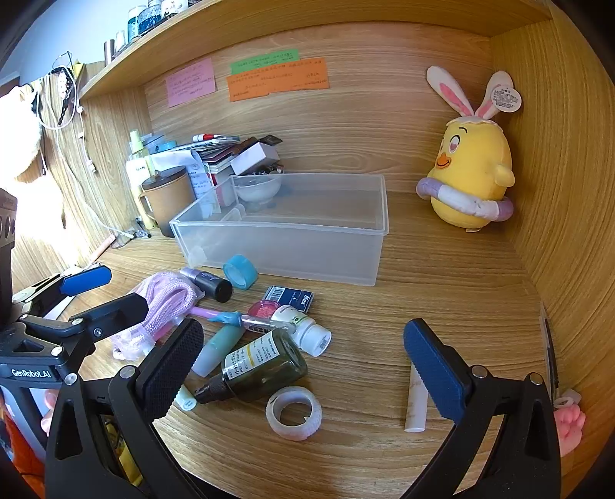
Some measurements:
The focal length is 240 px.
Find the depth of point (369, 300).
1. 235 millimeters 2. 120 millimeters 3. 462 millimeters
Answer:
1. 235 millimeters
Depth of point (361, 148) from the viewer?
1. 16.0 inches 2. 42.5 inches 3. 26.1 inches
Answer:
1. 16.0 inches
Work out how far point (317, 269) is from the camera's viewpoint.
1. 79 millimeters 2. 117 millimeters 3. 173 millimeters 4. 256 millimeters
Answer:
4. 256 millimeters
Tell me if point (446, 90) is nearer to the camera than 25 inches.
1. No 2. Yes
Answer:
2. Yes
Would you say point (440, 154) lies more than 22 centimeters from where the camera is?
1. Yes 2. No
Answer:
1. Yes
